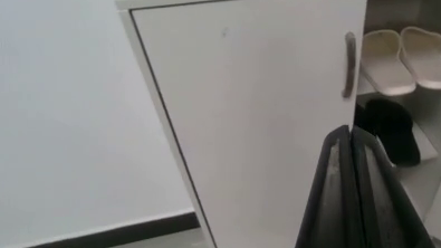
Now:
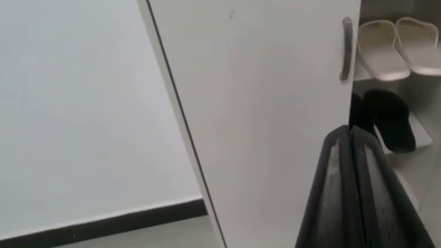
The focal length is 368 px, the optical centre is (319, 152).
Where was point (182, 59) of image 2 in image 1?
[172, 79]
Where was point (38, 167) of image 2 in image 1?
[27, 181]
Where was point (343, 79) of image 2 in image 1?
[345, 97]
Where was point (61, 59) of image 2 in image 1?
[49, 71]
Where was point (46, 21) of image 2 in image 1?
[31, 32]
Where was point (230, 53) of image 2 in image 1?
[224, 71]
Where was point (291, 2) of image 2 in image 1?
[290, 17]
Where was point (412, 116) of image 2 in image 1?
[416, 128]
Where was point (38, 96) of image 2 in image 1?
[25, 109]
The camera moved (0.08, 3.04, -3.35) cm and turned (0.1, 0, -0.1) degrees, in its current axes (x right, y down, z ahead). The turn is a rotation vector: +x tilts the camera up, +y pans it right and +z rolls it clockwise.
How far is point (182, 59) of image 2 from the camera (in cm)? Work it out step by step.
In image 1: (172, 79)
Lens distortion: small
Without the rotation = (172, 79) rotated by (-0.1, 0, 0.1) degrees = (172, 79)
Shift in y = 79 - 59 = 20 px
Pixels from centre = 79 - 152 = -73 px
Depth = (focal length · move down - pixels from centre · move ahead) / shift = (368 · 3.04 - (-73) · (-3.35)) / 20 = (1118.72 - 244.55) / 20 = 874.17 / 20 = 43.7 cm
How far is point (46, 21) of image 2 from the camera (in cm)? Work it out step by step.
In image 1: (31, 32)
Lens distortion: small
Without the rotation = (31, 32) rotated by (-0.1, 0, 0.1) degrees = (31, 32)
Shift in x = 31 - 46 = -15 px
Pixels from centre = 31 - 319 = -288 px
Depth = (focal length · move right - pixels from centre · move ahead) / shift = (368 · 0.08 - (-288) · (-3.35)) / (-15) = (29.44 - 964.8) / (-15) = -935.36 / (-15) = 62.4 cm
